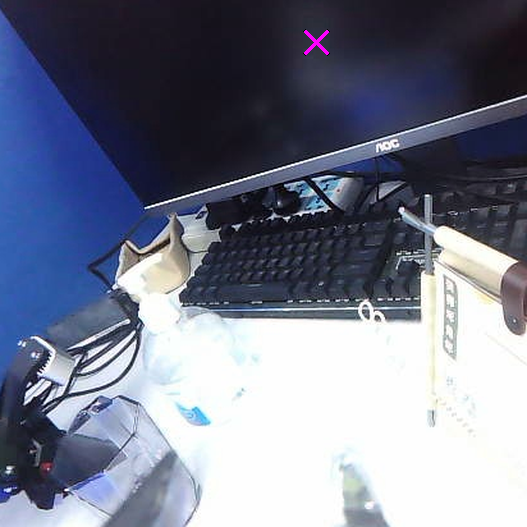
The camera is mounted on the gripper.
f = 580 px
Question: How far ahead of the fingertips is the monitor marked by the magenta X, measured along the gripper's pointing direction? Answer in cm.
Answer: 43.9 centimeters

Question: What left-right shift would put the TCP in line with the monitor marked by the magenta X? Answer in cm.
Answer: right by 0.5 centimeters

